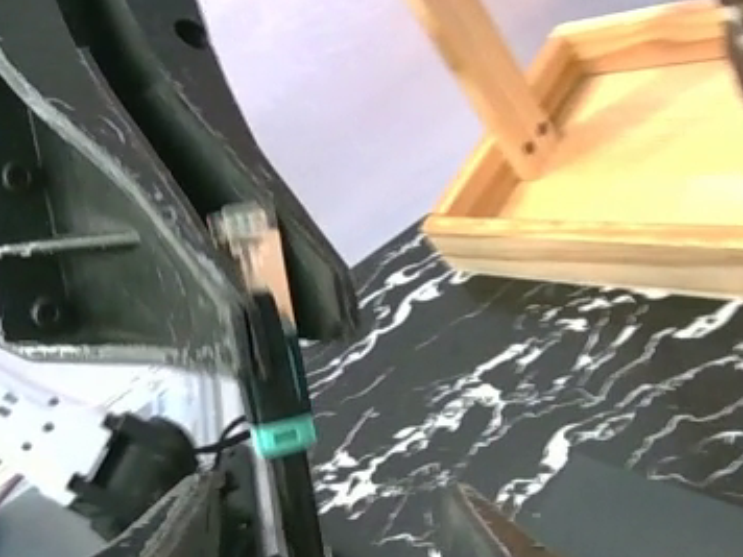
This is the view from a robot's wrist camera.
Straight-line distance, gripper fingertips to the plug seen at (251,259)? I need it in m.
0.044 m
